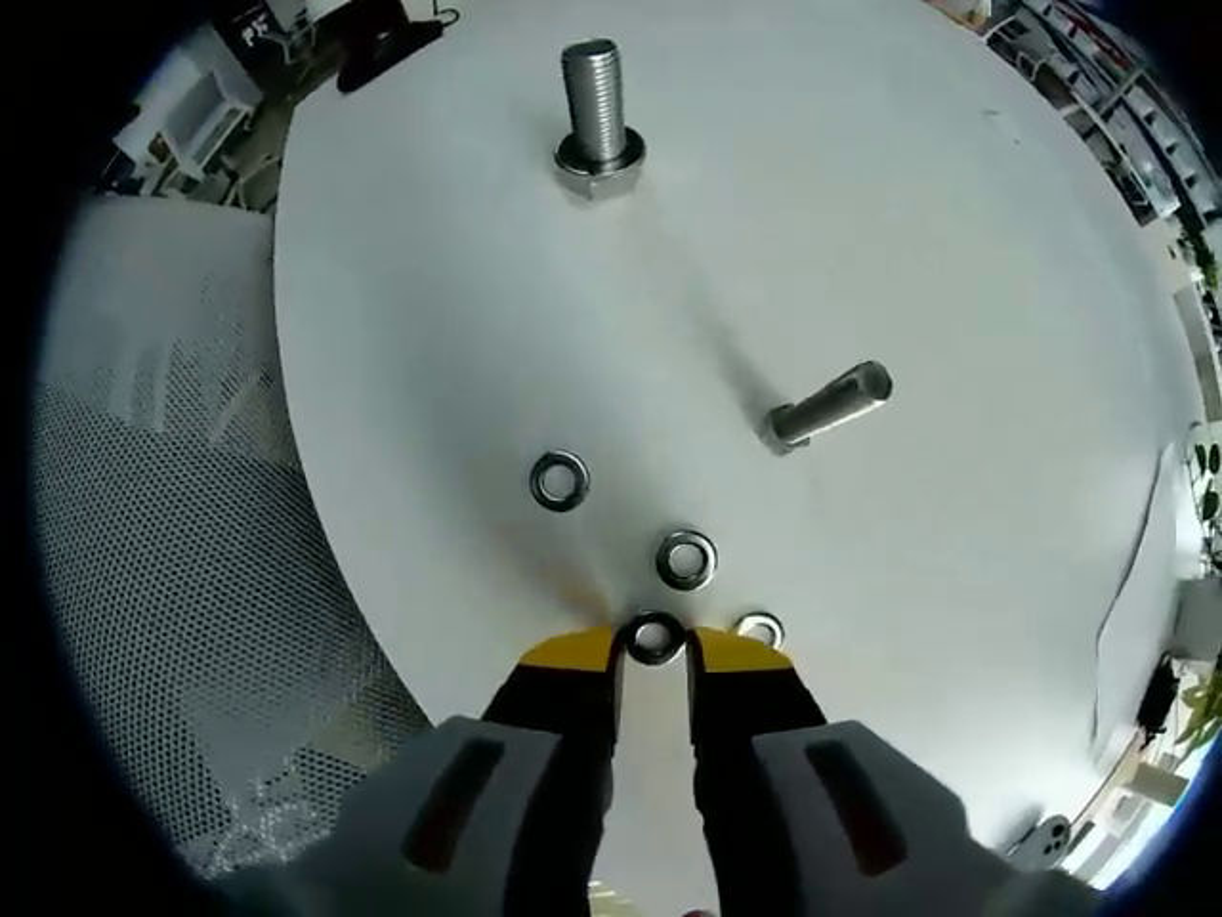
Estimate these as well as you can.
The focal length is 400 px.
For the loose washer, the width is two centimetres.
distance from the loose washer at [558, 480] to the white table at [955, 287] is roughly twenty centimetres
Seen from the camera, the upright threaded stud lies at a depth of ten centimetres.
